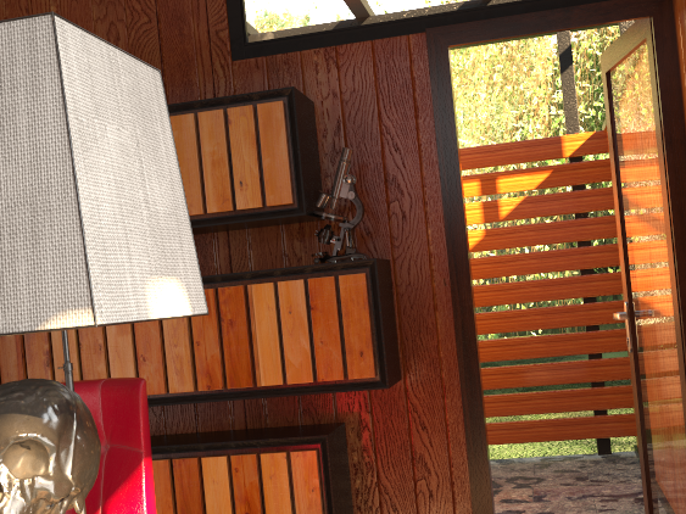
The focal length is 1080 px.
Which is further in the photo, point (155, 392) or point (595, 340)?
point (595, 340)

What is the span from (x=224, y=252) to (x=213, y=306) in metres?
0.37

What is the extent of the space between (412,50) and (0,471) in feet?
8.86

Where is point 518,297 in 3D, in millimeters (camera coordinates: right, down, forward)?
(1064, 250, 6638)

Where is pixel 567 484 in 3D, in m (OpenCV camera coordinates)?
(1.18, 1.20, 5.75)

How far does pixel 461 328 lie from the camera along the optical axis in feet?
11.4

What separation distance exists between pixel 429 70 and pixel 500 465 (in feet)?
11.8

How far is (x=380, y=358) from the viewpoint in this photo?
3218mm

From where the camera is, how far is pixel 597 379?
6.55m

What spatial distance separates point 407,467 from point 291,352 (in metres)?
0.59

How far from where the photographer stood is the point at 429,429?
11.4 feet

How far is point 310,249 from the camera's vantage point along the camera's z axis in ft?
11.7

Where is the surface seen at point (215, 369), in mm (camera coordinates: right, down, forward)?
(-392, 345, 3281)

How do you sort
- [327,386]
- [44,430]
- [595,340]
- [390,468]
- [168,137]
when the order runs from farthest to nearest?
1. [595,340]
2. [390,468]
3. [327,386]
4. [168,137]
5. [44,430]

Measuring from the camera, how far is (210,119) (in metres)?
3.30

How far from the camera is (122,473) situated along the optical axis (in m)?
2.42

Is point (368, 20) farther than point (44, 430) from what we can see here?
Yes

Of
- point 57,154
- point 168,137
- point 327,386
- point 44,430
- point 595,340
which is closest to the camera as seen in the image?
point 57,154

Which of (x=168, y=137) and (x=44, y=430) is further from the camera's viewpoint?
(x=168, y=137)

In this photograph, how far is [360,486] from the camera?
3514 mm

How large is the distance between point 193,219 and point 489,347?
3.66 meters

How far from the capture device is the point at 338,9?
358 cm

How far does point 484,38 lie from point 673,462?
1.53 meters
